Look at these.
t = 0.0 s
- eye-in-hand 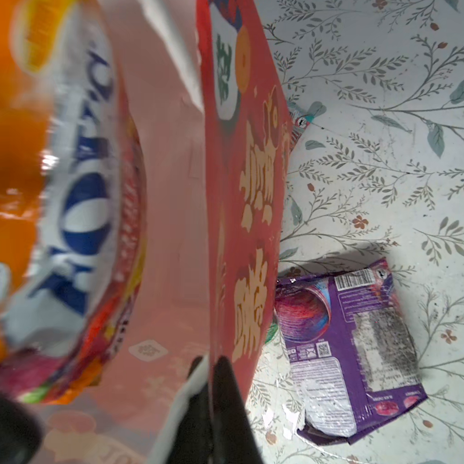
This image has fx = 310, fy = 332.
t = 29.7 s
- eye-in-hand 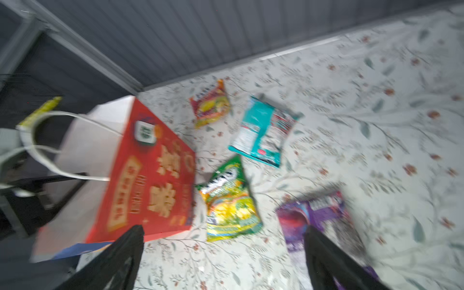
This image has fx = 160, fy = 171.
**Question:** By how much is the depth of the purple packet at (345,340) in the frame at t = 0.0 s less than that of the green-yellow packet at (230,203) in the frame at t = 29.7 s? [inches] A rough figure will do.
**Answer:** 3

